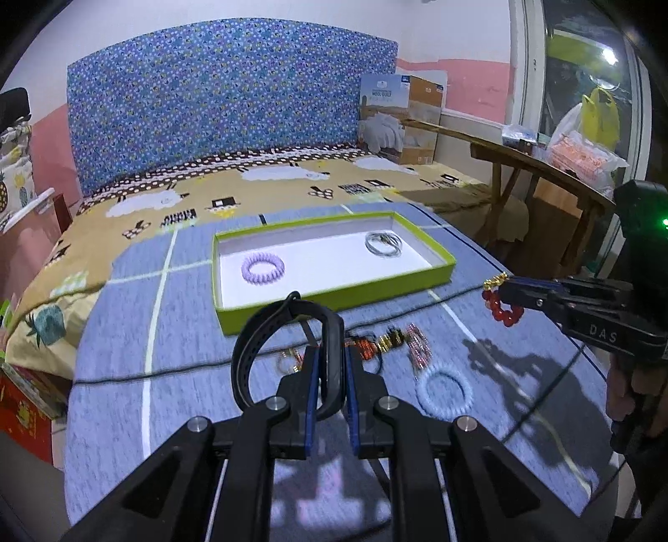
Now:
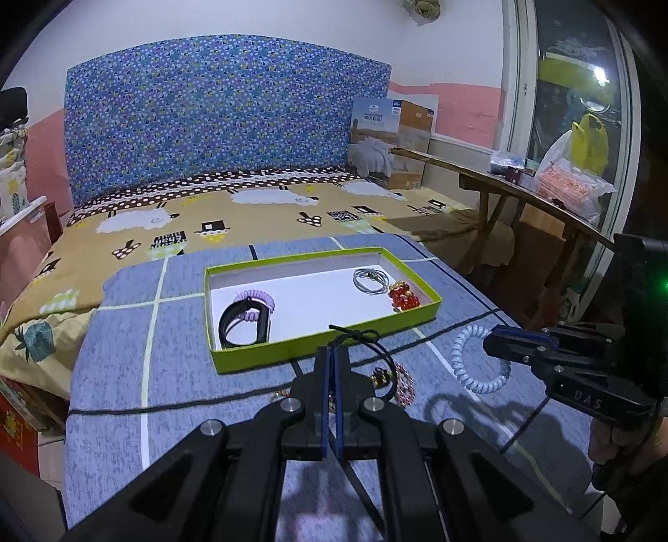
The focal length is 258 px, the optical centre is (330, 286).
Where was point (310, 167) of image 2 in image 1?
[320, 144]
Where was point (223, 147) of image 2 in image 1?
[231, 128]
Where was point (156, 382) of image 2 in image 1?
[161, 346]
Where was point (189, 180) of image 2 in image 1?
[198, 162]
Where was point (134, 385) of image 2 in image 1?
[138, 352]
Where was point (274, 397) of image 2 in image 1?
[281, 358]
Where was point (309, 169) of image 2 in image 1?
[320, 146]
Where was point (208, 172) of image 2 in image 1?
[218, 153]
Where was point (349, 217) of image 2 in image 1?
[361, 190]
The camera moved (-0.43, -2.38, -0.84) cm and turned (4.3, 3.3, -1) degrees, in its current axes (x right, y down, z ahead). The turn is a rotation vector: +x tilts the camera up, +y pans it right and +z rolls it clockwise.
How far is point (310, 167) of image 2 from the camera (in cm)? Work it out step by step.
Same point in image 1: (320, 144)
Lens distortion: too large to triangulate
Depth by eye ≈ 142.6 cm
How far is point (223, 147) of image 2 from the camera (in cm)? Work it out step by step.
Same point in image 1: (231, 128)
Lens distortion: too large to triangulate
Depth by eye ≈ 111.5 cm
